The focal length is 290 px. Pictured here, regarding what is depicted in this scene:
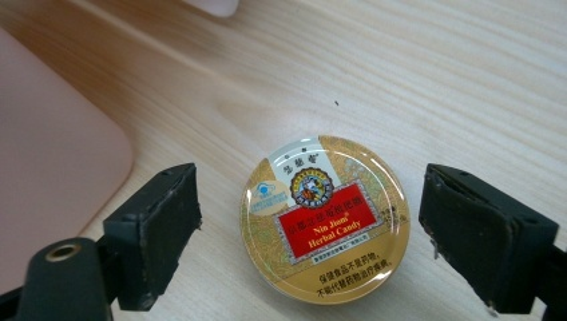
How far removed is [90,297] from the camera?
4.8 centimetres

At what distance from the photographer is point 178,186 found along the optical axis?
8.0 centimetres

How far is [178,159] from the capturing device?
0.158m

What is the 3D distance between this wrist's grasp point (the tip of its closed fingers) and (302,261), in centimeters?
3.3

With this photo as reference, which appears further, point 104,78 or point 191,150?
point 104,78

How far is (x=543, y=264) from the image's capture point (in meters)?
0.061

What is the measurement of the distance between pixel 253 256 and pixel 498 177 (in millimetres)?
127

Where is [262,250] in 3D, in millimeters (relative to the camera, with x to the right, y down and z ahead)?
(-8, 36, 117)

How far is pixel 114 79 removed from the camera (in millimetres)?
179

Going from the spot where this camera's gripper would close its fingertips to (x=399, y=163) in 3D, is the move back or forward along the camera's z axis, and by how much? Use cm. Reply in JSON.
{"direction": "forward", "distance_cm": 3.8}

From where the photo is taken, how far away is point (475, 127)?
156 mm

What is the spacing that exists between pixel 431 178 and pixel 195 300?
113 mm

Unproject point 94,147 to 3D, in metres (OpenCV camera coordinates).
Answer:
(-0.089, -0.006, 0.136)

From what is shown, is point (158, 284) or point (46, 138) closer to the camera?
point (158, 284)

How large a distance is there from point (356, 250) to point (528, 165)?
10.7 centimetres

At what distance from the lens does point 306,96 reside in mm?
168

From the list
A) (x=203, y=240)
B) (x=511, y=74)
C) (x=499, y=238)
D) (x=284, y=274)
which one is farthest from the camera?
(x=511, y=74)

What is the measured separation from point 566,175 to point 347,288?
12.8cm

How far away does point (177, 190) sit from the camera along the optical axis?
3.08 inches

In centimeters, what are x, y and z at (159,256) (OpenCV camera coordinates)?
(-3.0, 2.3, 7.0)

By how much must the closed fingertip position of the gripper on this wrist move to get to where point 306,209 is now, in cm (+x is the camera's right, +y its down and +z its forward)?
(0.1, 1.4, 0.9)

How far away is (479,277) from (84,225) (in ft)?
0.540

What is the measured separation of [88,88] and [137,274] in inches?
6.26

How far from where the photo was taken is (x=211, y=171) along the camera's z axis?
0.155 metres

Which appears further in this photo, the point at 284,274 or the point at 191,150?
the point at 191,150

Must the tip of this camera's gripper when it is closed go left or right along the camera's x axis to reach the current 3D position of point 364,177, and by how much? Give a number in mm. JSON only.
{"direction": "right", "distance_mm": 26}

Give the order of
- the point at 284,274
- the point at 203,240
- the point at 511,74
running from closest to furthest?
the point at 284,274, the point at 203,240, the point at 511,74
